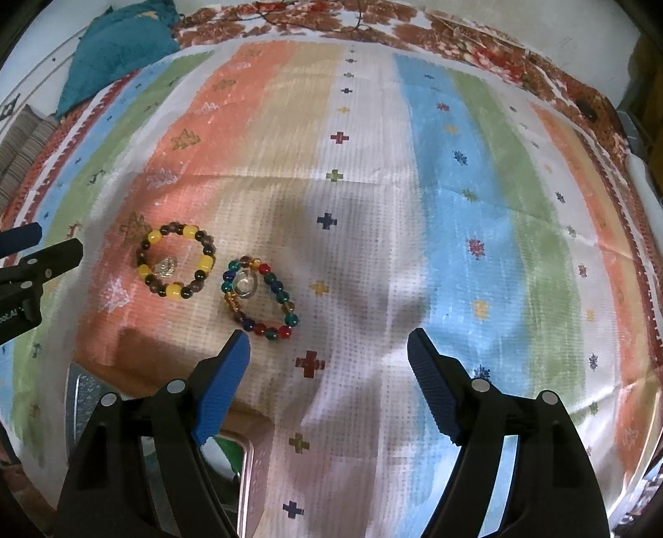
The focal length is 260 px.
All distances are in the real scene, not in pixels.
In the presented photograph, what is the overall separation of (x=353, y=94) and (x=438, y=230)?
0.227 metres

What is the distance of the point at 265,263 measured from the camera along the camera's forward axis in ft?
0.658

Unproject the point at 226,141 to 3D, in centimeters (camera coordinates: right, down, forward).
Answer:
(-12.0, -14.5, 25.3)

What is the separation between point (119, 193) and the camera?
219 millimetres

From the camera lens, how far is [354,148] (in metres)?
0.250

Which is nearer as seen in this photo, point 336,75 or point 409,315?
point 409,315

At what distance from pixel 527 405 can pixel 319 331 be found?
0.461 ft

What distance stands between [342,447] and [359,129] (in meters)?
0.303

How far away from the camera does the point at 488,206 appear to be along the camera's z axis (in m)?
0.232

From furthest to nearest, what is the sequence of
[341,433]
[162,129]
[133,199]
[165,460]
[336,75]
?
[336,75] → [162,129] → [133,199] → [341,433] → [165,460]

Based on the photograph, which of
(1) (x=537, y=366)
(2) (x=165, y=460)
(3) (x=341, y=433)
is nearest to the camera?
(2) (x=165, y=460)

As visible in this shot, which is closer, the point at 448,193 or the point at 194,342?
the point at 194,342

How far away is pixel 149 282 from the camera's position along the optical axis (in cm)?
18.3

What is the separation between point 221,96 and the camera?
29.0 centimetres

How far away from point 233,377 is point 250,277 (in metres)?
0.112

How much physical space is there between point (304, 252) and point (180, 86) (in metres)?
0.404

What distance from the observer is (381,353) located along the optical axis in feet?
0.573

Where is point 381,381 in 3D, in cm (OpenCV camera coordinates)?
(3.5, 7.8, 16.6)

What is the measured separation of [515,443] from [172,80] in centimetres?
70.9

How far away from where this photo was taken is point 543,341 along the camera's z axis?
180 millimetres

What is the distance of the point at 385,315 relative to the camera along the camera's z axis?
0.609 ft

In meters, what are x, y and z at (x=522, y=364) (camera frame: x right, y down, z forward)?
(0.168, 0.084, 0.172)
